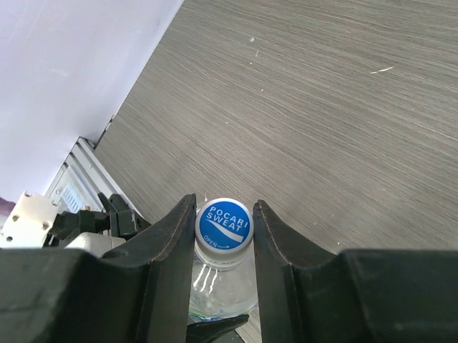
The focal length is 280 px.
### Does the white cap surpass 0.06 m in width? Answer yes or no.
No

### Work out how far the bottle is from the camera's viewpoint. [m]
0.154

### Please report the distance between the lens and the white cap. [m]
0.129

